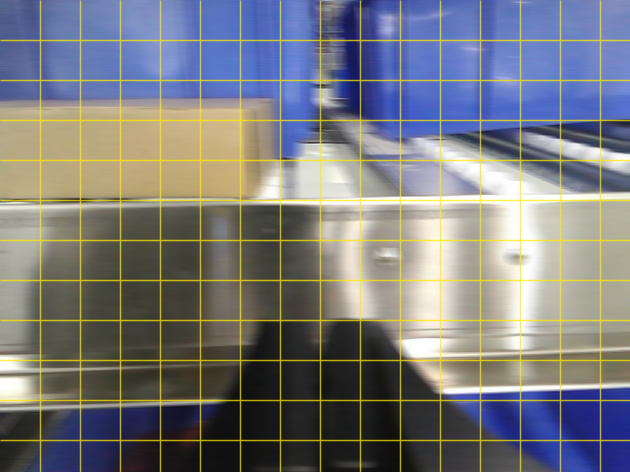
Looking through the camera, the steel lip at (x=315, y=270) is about 21 centimetres away.
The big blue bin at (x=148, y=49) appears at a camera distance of 36 centimetres.
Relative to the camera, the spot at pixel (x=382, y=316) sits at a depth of 22 centimetres.
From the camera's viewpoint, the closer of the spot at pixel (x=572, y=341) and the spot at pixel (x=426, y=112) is the spot at pixel (x=572, y=341).
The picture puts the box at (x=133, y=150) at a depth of 26 centimetres.
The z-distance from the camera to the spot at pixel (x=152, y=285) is 21 centimetres.
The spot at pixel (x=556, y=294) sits 22 centimetres from the camera.
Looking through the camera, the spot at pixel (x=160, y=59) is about 37 centimetres away.
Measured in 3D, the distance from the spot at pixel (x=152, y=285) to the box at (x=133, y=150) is 9 centimetres.
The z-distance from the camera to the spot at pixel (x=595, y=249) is 21 centimetres.
